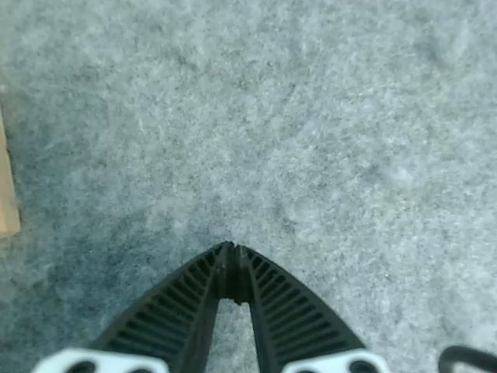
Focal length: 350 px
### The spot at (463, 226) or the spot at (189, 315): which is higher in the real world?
spot at (189, 315)

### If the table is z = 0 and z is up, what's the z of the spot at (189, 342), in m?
0.053

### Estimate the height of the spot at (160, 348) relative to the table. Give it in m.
0.054

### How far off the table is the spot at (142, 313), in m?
0.046

